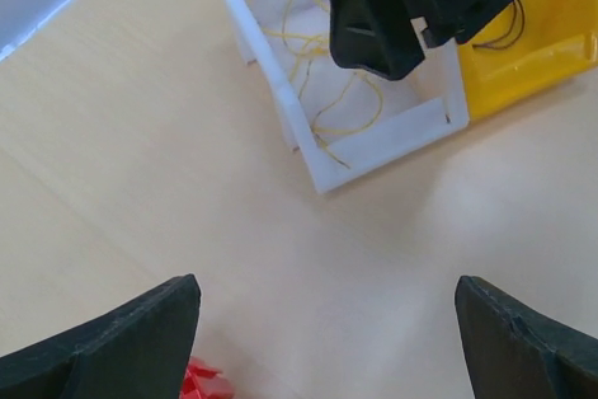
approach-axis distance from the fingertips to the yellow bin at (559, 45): 0.24 meters.
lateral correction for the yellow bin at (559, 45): Right by 0.16 meters.
